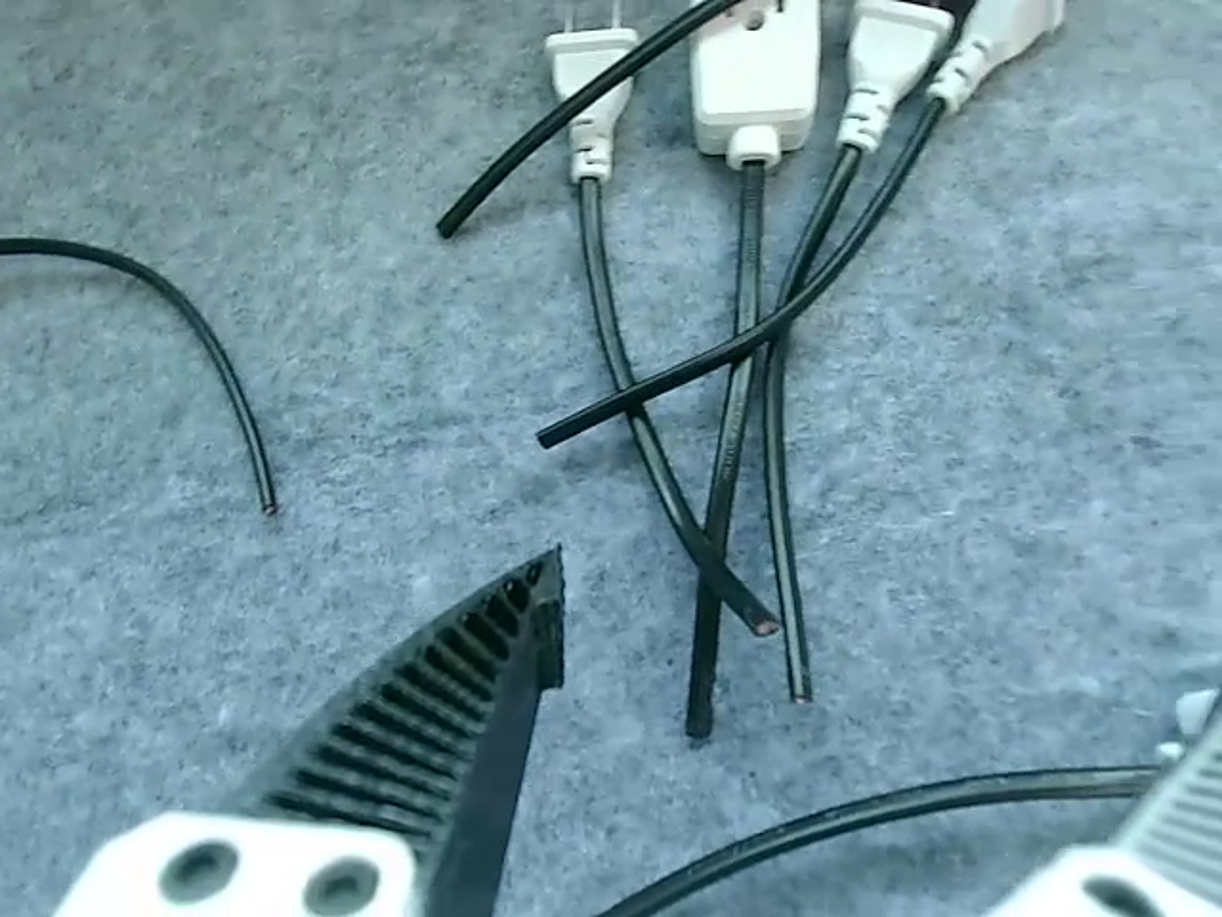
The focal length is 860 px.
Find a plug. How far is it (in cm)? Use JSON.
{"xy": [757, 52], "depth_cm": 20.1}
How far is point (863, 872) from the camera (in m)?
0.165
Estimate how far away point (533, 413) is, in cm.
20.3
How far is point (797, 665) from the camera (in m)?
0.166
